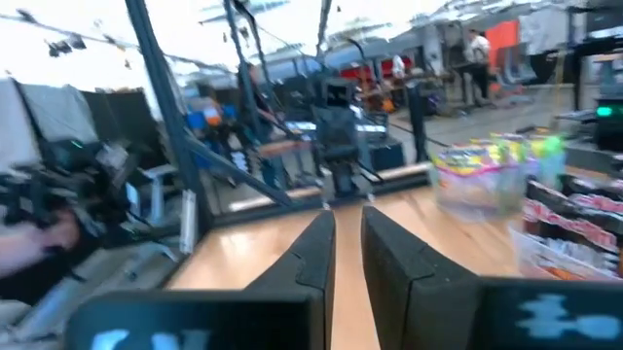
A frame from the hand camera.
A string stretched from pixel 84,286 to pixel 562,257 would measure 3.01 meters.
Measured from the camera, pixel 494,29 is 4.54 meters away.
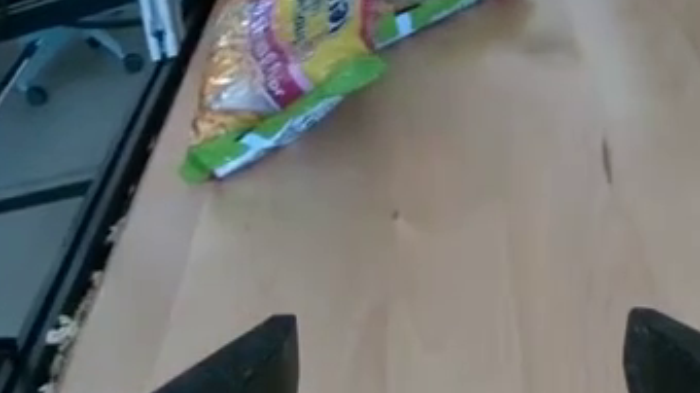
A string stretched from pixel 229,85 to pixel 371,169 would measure 0.08 meters.
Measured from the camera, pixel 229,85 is 0.32 meters away.
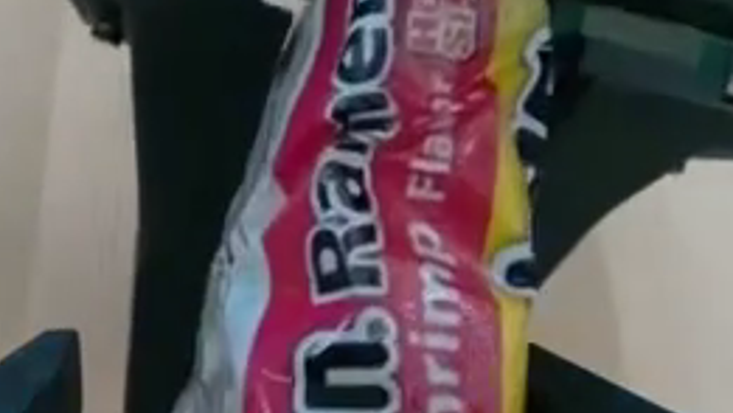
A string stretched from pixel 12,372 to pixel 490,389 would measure 0.05 meters.
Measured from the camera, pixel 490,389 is 0.08 meters away.
